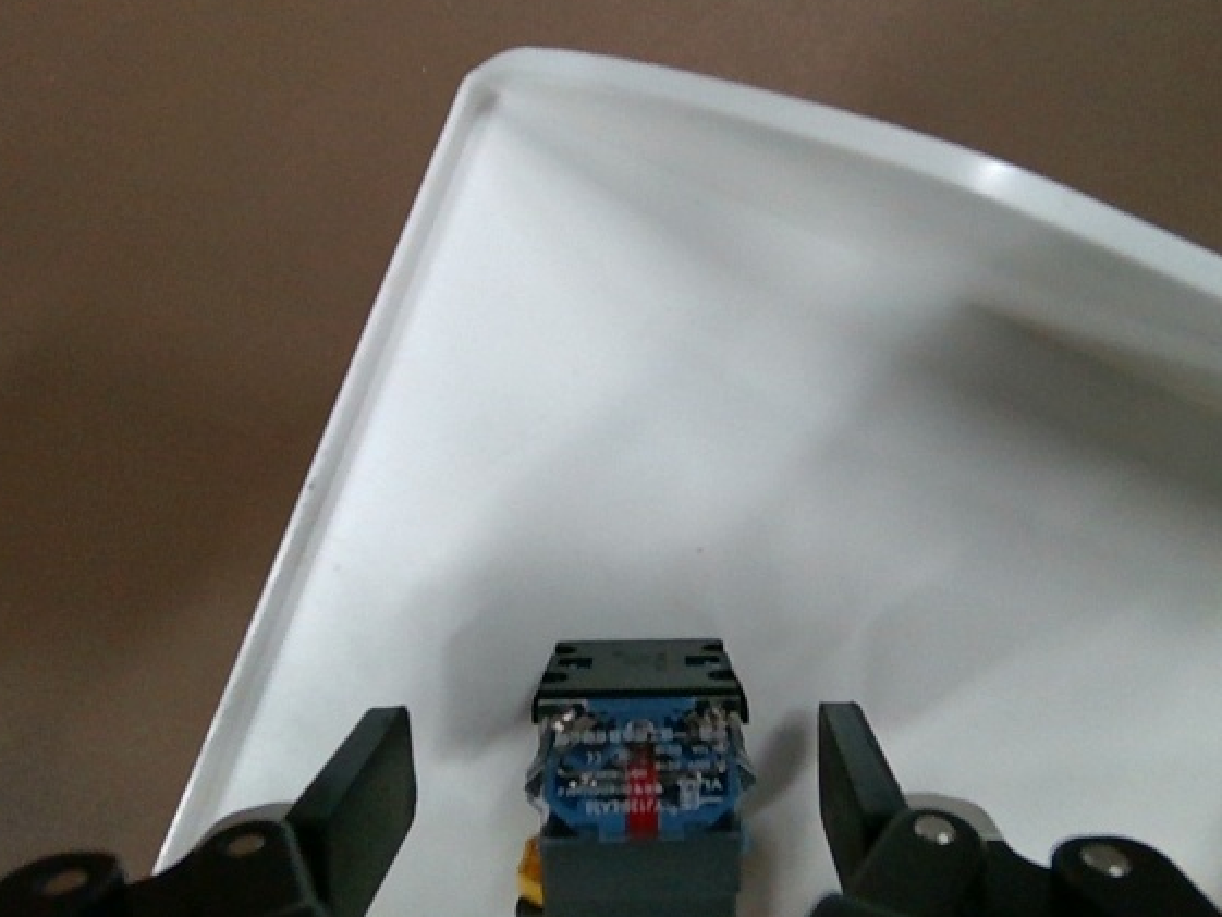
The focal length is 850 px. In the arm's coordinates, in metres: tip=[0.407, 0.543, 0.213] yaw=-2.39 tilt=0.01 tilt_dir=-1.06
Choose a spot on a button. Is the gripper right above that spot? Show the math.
Button: at (632, 778)
Spot straight below the gripper: (614, 730)
Offset right in the picture ≈ 0.005 m
Offset up in the picture ≈ 0.013 m (as if seen from straight overhead; perspective puts the point's pixel below the landing spot)
Picture right, in the arm's axes = (cos(yaw), sin(yaw)) = (cos(-2.39), sin(-2.39)) = (-0.731, -0.683)
Picture up, in the arm's axes = (-sin(yaw), cos(yaw)) = (0.683, -0.731)
Move = offset right · picture right + offset up · picture up = 0.005 · (-0.731, -0.683) + 0.013 · (0.683, -0.731) = (0.005, -0.013) m
New position = tip + move = (0.407, 0.543) + (0.005, -0.013) = (0.412, 0.530) m
Length of the move = √(0.005² + (-0.013)²) = 0.014 m
Lined up (within 0.02 m)? 0.014 < 0.02, so yes
